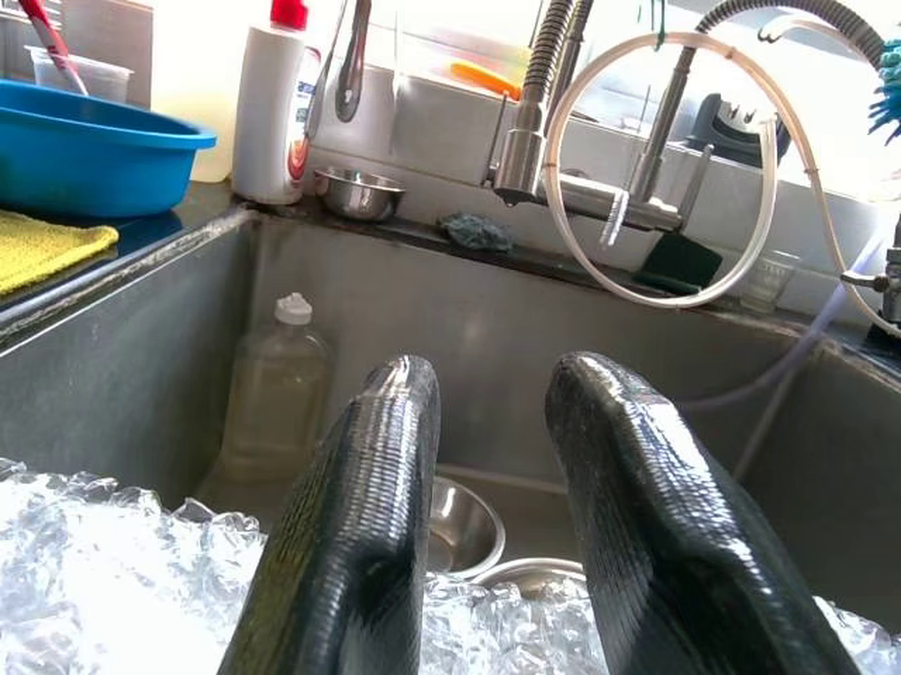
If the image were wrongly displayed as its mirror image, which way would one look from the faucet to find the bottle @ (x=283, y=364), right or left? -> Right.
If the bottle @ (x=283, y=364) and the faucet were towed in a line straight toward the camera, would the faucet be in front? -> Yes.
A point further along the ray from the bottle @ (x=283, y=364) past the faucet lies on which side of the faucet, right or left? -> Right.
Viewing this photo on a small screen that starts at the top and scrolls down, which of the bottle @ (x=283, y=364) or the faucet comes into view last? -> The bottle.
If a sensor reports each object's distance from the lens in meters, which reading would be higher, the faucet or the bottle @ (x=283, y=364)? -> The bottle.
